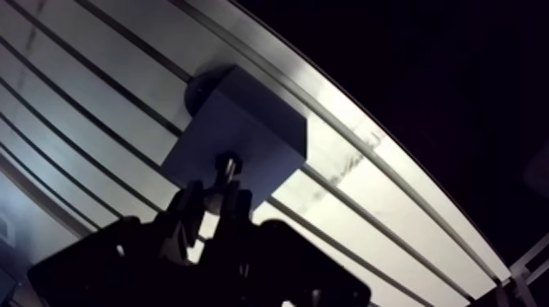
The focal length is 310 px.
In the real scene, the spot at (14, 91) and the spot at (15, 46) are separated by 5.8 centimeters, point to point.
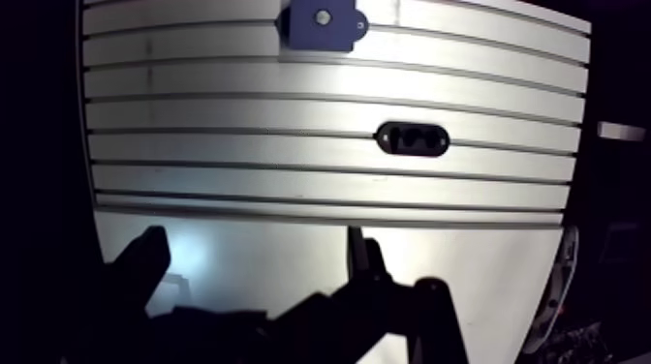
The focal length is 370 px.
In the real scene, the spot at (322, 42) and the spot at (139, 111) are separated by 29.0 centimeters, point to point.
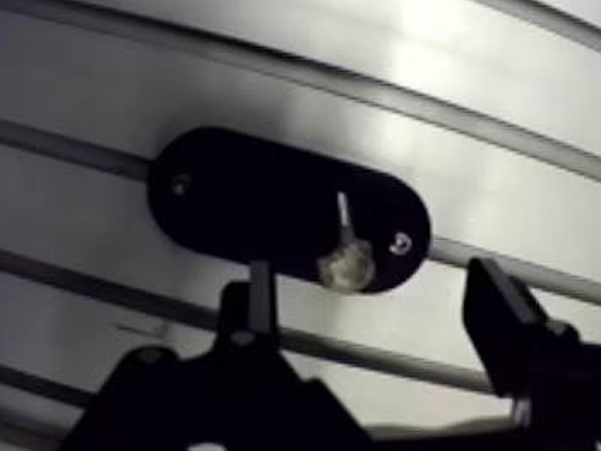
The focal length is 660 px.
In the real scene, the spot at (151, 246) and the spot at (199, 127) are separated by 4.8 centimeters, point to point.
